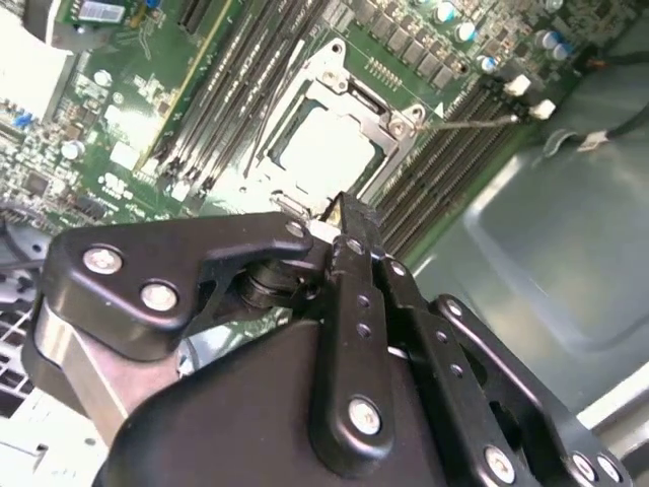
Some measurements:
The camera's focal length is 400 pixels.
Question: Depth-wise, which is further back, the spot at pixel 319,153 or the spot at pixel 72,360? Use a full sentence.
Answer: Depth comparison of the spot at pixel 319,153 and the spot at pixel 72,360: the farther is the spot at pixel 319,153.

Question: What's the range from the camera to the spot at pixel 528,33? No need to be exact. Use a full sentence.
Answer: The camera sees the spot at pixel 528,33 at a depth of 8 in.

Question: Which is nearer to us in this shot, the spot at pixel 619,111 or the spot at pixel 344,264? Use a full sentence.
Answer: Checking the spot at pixel 619,111 against the spot at pixel 344,264, the one with less depth is the spot at pixel 344,264.

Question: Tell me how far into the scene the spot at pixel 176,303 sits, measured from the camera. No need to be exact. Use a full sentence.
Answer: By my estimate, the spot at pixel 176,303 is 3 in from the camera.

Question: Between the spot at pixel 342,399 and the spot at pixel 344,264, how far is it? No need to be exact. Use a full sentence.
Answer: Measured point to point, the spot at pixel 344,264 and the spot at pixel 342,399 are 2 in apart.

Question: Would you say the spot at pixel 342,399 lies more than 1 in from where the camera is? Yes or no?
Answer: yes

